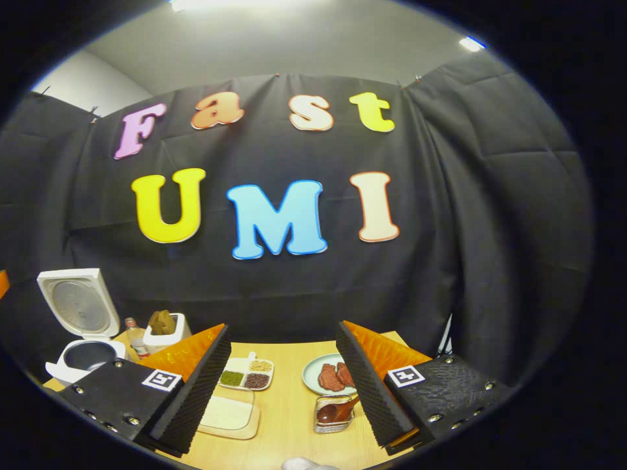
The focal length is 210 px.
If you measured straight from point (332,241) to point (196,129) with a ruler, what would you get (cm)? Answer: I'd say 76.2 cm.
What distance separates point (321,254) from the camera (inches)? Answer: Approximately 29.6 in.
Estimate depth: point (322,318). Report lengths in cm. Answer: It's about 74.6 cm away.
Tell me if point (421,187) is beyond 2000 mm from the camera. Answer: Nope
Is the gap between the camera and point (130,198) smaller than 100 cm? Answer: Yep
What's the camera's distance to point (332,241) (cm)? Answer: Approximately 75.8 cm.
